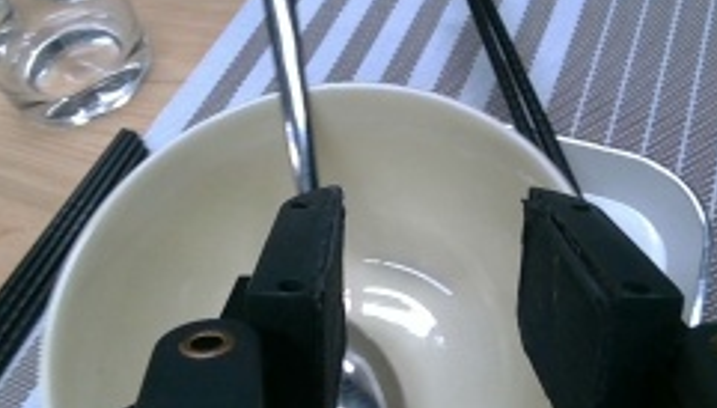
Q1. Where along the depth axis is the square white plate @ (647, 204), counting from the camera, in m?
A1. 0.207

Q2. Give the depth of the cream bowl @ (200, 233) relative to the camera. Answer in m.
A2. 0.177

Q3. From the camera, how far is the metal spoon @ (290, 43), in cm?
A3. 16.8

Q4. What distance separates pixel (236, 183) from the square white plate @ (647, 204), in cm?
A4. 13.0

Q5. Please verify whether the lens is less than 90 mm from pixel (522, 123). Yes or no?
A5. No

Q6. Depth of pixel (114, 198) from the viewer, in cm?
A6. 16.0

